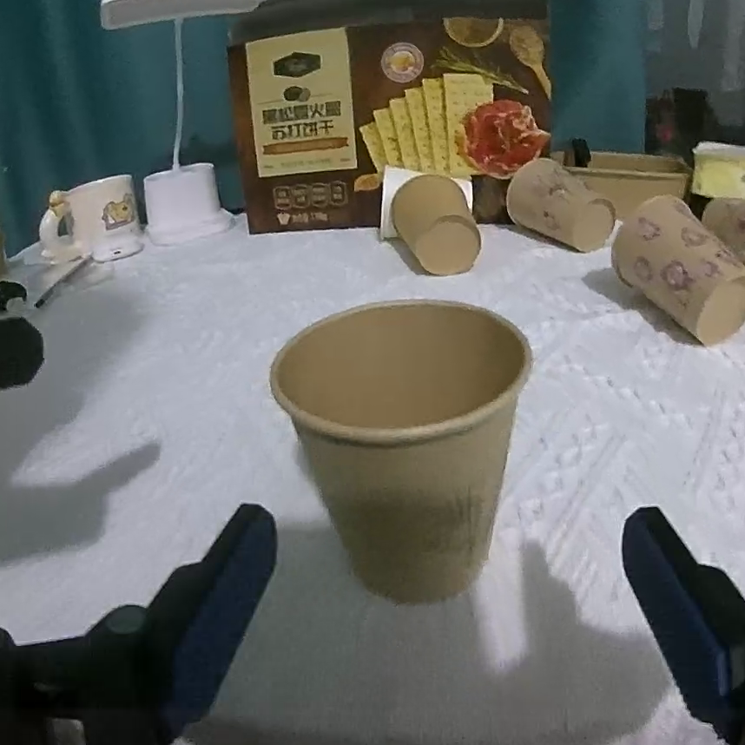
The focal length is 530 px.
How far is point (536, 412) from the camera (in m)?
0.262
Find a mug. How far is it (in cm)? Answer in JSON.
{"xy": [104, 215], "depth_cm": 51.9}
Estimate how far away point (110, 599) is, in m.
0.163
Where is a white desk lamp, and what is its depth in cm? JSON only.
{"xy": [182, 3], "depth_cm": 35.8}
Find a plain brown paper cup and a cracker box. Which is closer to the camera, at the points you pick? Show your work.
Plain brown paper cup: pixel (408, 454), depth ~ 12.7 cm
Cracker box: pixel (391, 107), depth ~ 48.1 cm
Compare the depths: 12.7 < 48.1
Closer: plain brown paper cup
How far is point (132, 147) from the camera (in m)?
0.600
